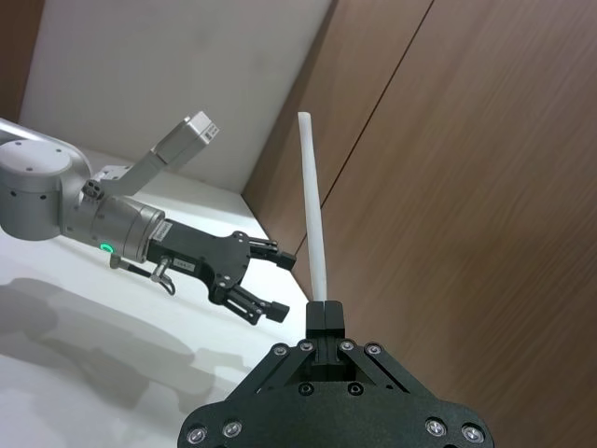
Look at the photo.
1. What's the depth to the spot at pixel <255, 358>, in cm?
49.2
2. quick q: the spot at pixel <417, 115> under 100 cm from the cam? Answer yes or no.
Yes
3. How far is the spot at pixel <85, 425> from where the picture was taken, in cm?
32.5
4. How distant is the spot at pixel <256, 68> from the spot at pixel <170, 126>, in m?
0.246
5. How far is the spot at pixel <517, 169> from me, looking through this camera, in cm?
43.2
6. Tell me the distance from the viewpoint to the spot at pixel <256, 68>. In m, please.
0.864
